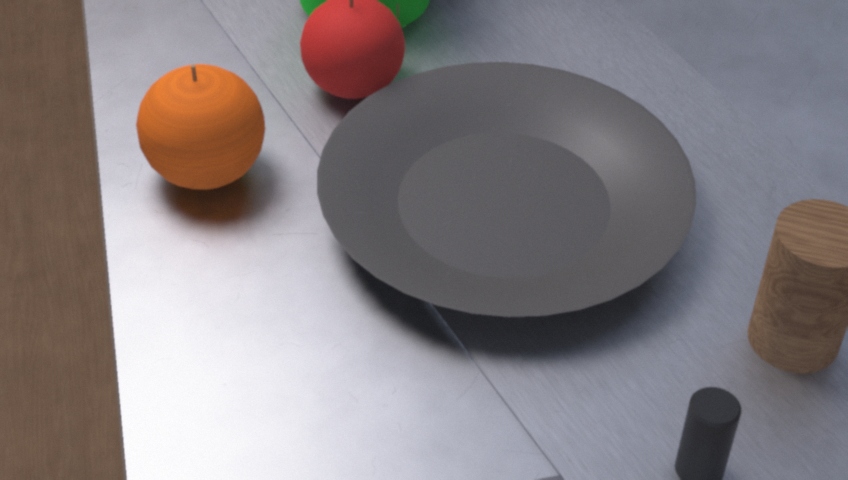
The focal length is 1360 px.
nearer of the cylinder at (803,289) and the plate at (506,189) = cylinder
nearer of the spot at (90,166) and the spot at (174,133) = spot at (174,133)
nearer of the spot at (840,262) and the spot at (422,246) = spot at (840,262)
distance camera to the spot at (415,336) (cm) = 72.1
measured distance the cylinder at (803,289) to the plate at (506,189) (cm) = 19.8
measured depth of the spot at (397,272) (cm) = 72.7
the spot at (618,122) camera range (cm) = 82.1
